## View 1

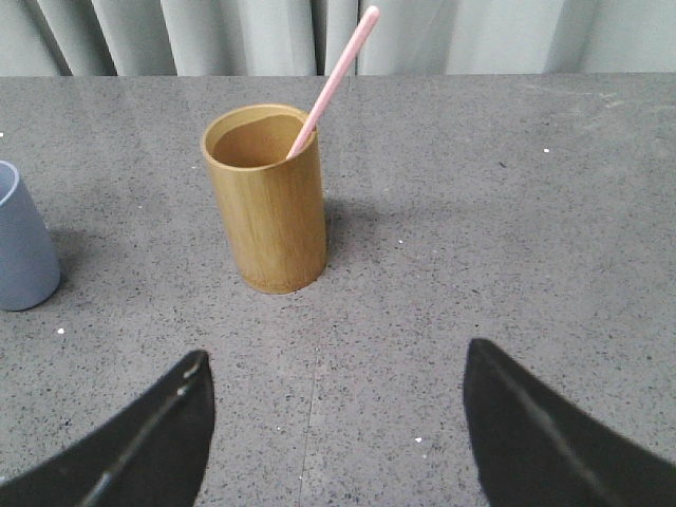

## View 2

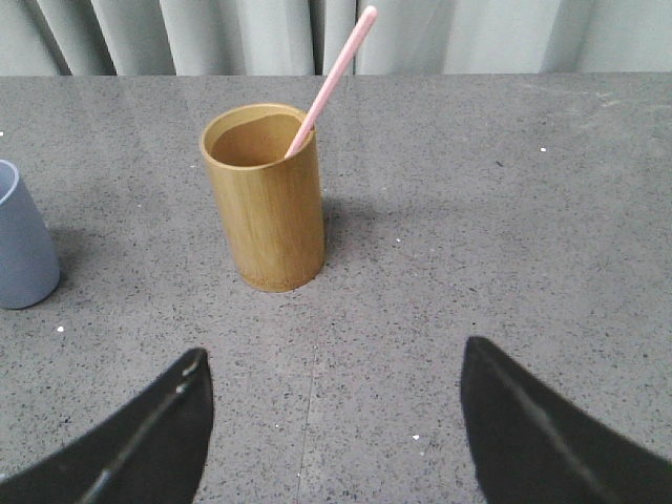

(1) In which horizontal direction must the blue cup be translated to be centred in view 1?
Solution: right
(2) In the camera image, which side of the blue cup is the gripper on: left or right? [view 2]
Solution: right
